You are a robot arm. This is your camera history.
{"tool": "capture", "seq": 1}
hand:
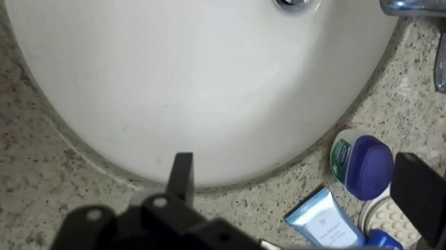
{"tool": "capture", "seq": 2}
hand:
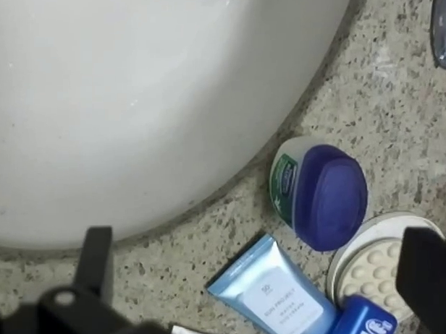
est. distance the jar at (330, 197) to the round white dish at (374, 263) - 10.2 centimetres
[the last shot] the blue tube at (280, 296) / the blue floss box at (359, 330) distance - 5.7 centimetres
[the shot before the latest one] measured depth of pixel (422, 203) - 13.5 centimetres
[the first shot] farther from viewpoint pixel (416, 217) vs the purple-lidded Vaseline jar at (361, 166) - The purple-lidded Vaseline jar at (361, 166)
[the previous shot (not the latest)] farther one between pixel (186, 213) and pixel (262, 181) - Pixel (262, 181)
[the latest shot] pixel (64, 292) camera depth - 11.3 centimetres
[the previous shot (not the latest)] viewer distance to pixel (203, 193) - 35.0 centimetres
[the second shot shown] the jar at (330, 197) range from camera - 28.1 centimetres
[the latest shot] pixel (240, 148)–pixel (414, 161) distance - 11.4 centimetres
